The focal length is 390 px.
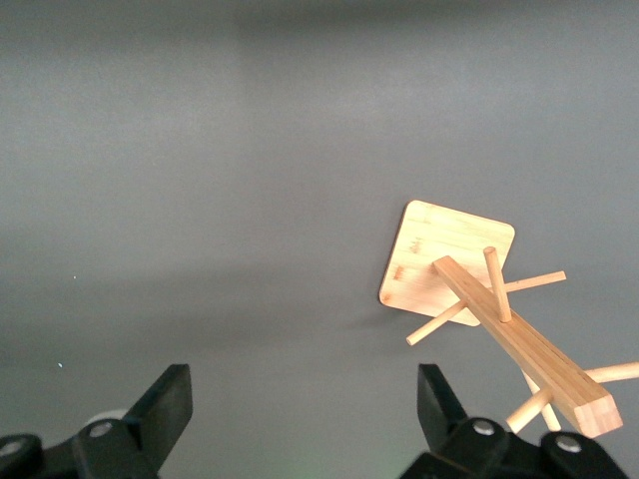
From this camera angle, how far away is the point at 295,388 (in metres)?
0.62

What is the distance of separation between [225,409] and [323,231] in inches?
13.24

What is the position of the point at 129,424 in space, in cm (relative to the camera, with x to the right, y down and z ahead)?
(-5.9, 5.6, 11.6)

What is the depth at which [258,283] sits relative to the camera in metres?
0.58

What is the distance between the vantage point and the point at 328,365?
60.7 cm

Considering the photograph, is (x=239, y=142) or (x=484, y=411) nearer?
(x=239, y=142)

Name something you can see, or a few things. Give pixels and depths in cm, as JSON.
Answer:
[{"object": "peg stand", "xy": [479, 289], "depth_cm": 41.9}]

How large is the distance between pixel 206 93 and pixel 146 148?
0.11 m

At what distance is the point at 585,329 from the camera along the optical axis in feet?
1.95

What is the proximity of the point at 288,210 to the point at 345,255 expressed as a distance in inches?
4.23

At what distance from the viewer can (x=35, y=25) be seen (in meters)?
0.50

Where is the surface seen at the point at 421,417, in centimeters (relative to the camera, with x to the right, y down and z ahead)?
(3.7, 6.5, 14.2)

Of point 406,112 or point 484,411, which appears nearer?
point 406,112

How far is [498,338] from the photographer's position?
0.34 metres

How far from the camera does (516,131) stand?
52.8 cm

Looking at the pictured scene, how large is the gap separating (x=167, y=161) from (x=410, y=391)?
51.0 cm

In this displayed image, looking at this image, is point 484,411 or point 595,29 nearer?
point 595,29

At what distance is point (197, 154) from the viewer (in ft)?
1.76
